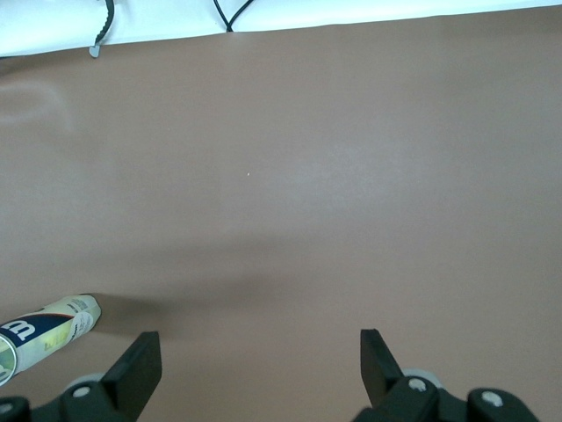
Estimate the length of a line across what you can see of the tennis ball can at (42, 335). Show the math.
Real span: about 6.9 cm
Edge pixels: (29, 313), (53, 352)
Apparent span = sqrt((53 - 29)^2 + (352 - 313)^2) = 46 px
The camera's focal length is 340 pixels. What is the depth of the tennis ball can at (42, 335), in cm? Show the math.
Depth = focal length * real span / apparent span = 340 * 6.9 / 46 = 51.0 cm
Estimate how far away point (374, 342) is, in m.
0.132
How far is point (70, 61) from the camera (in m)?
0.638
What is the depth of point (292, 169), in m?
0.629
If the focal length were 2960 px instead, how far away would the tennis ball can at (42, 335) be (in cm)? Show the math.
Depth = focal length * real span / apparent span = 2960 * 6.9 / 46 = 444.0 cm
